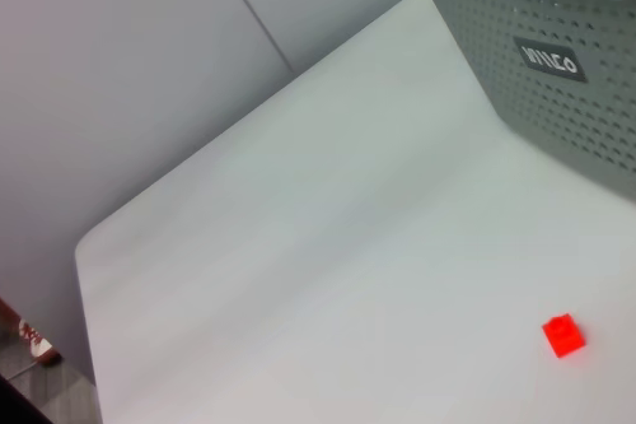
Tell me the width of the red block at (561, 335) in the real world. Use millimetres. About 17 millimetres
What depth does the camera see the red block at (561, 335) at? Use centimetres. About 38.9 centimetres
